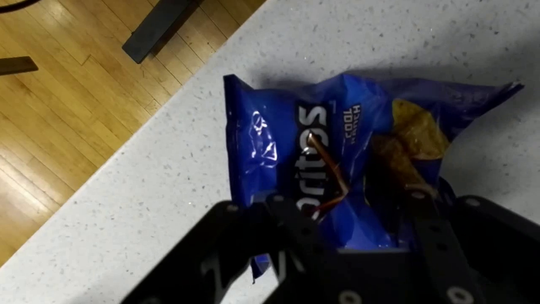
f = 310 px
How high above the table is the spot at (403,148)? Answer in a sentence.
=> Its height is 5.4 cm.
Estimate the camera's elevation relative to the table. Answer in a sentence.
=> It's 19.1 cm up.
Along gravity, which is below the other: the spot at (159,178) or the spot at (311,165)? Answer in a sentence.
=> It's the spot at (159,178).
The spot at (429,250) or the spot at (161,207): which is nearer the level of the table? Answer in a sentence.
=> The spot at (161,207) is lower.
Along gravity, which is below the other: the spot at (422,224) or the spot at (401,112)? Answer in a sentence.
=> It's the spot at (401,112).
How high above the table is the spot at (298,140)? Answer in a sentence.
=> Its height is 5.4 cm.
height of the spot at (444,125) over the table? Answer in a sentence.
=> It's 4.7 cm up.
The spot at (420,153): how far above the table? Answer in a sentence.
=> It's 5.5 cm up.
